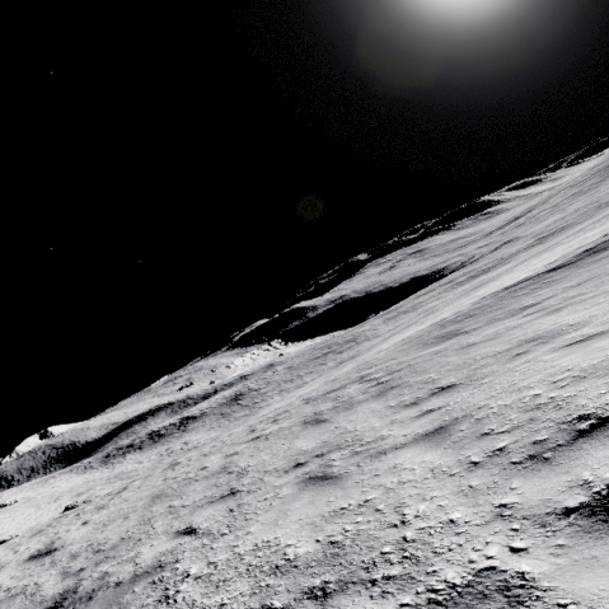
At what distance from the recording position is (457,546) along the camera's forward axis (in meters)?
2.74

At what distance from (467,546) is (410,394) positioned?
18.1ft

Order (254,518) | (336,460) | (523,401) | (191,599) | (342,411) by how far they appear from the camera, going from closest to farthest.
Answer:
(191,599) < (523,401) < (254,518) < (336,460) < (342,411)

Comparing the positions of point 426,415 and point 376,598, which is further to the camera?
point 426,415

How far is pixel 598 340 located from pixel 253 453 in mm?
6959

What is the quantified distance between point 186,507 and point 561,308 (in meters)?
8.78

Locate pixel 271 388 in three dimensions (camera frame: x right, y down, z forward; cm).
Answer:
(-476, 1144, 5609)

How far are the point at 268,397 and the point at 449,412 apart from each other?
148 feet

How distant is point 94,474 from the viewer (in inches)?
2129

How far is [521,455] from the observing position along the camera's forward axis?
11.4ft

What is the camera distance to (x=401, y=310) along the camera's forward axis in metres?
69.3

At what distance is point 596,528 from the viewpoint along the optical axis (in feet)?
7.56

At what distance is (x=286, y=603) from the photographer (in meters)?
2.98

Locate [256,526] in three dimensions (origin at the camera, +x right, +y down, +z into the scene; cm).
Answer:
(-59, 262, 494)

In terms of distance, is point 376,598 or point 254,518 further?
point 254,518

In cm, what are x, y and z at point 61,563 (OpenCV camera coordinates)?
(-469, 499, 780)

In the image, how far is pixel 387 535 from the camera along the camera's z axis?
328cm

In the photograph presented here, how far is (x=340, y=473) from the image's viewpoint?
551cm

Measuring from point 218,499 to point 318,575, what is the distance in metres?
4.64

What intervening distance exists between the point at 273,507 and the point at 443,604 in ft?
11.3

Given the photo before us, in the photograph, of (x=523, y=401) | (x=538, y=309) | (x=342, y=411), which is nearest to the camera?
(x=523, y=401)

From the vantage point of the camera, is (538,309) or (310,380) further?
(310,380)

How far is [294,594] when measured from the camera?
3.05 meters
